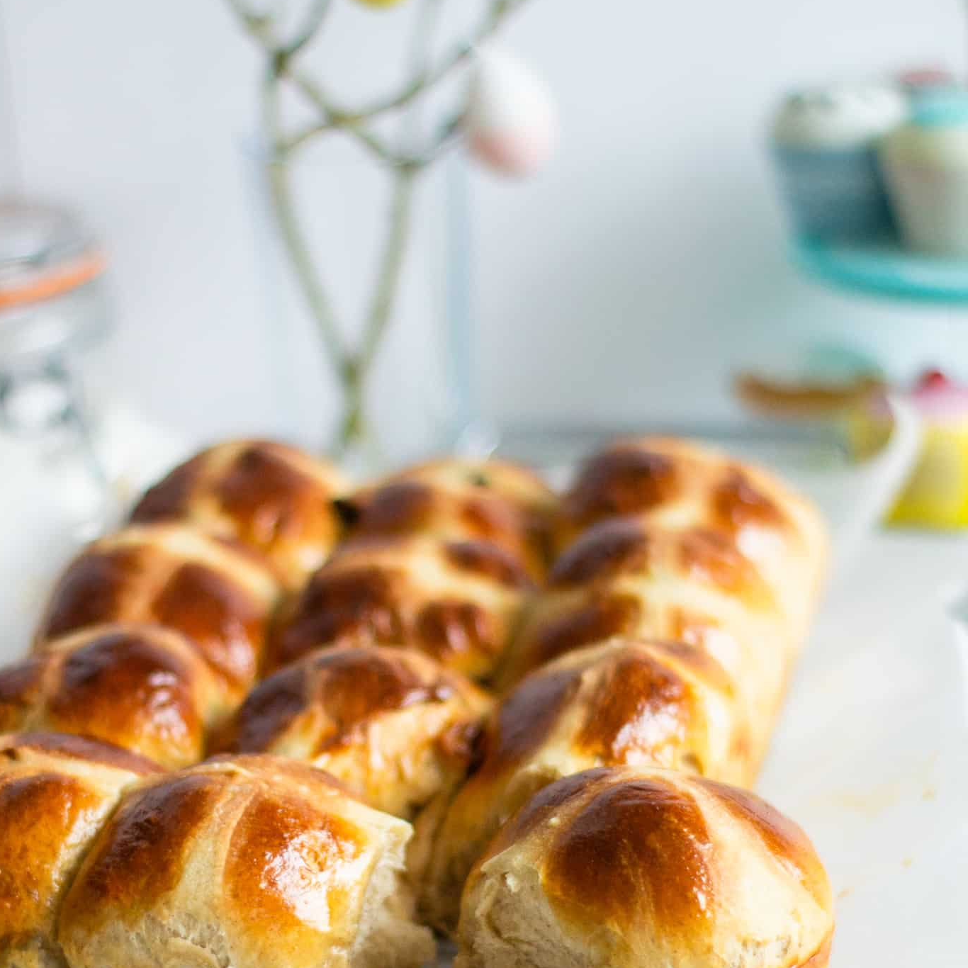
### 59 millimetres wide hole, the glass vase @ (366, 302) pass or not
no

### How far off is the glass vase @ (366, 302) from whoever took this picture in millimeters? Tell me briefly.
About 1141 millimetres.

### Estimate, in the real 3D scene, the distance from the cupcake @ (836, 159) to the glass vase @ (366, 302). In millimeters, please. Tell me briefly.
Straight line: 227 millimetres.

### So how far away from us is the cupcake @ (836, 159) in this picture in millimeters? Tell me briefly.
Maybe 1052 millimetres.

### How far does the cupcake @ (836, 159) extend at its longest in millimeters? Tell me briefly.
Around 67 millimetres, longest side.

